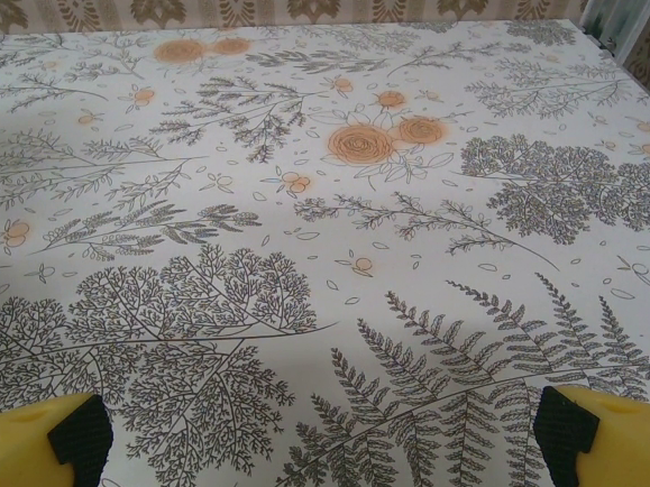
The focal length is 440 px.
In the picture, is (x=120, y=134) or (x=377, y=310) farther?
(x=120, y=134)

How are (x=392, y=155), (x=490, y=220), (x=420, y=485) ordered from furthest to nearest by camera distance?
(x=392, y=155), (x=490, y=220), (x=420, y=485)

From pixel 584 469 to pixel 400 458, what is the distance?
84 millimetres

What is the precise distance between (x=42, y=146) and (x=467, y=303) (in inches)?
10.29

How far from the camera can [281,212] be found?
23.1cm

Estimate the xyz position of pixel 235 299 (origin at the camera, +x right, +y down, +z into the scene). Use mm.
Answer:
(-40, 25, 195)

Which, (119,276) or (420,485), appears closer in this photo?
(420,485)

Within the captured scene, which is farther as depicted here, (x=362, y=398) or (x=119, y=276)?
(x=119, y=276)

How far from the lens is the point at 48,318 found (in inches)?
7.35

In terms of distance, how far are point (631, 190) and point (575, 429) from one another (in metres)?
0.217

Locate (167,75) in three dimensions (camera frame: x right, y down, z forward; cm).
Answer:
(-11.6, -12.4, 32.0)

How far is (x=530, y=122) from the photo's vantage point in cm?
28.8

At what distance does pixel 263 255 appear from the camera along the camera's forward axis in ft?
0.694

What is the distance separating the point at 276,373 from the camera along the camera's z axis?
6.80 inches

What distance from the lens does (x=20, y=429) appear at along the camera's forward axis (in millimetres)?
73

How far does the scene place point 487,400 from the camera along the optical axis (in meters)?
0.167

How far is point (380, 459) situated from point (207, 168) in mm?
178

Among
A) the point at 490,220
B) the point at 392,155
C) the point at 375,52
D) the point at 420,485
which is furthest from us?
the point at 375,52

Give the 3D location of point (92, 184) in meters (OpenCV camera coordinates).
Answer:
(-0.130, -0.033, 0.242)

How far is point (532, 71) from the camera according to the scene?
0.333m

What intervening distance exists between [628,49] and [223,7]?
0.375m

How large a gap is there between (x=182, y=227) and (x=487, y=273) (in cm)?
15.2

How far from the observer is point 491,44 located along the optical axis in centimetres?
36.1
